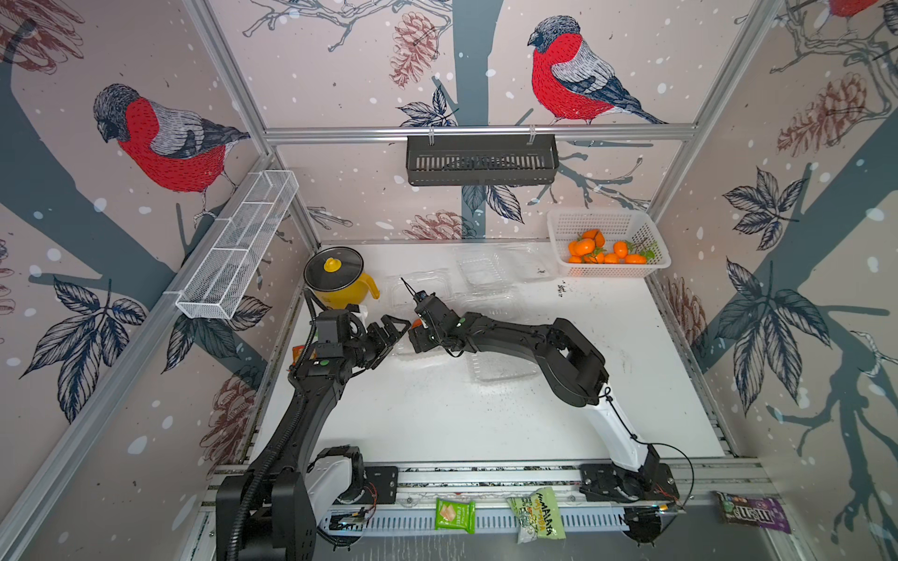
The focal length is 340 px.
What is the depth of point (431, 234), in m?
1.264
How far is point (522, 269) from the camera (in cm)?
115.2
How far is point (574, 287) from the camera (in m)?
1.102
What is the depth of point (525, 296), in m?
1.074
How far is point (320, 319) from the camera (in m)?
0.646
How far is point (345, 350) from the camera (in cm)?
68.7
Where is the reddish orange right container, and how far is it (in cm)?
(597, 235), 114.3 cm
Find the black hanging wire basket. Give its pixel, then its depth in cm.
(524, 159), 95.6 cm
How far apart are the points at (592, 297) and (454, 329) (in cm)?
55.1
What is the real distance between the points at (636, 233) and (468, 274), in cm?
61.2
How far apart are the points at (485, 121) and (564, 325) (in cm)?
64.0
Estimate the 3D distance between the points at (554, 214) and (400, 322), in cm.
68.1
